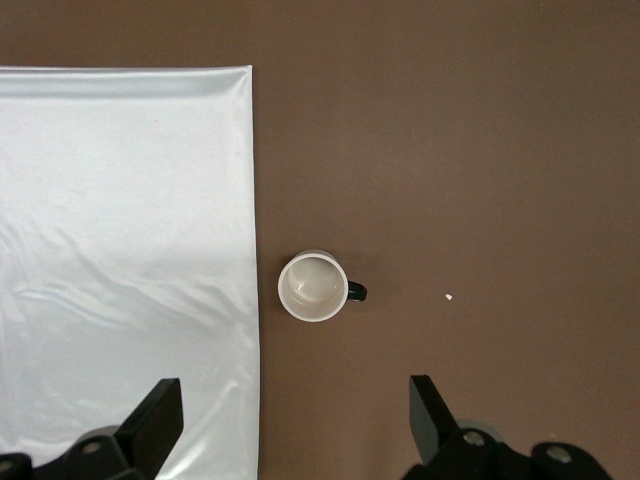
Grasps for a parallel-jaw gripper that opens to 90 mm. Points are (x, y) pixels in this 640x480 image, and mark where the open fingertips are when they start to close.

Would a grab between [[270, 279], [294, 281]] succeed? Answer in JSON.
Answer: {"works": true}

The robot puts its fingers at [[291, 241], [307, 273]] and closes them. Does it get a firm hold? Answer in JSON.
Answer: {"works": true}

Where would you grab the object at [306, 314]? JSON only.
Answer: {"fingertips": [[274, 305], [302, 293]]}

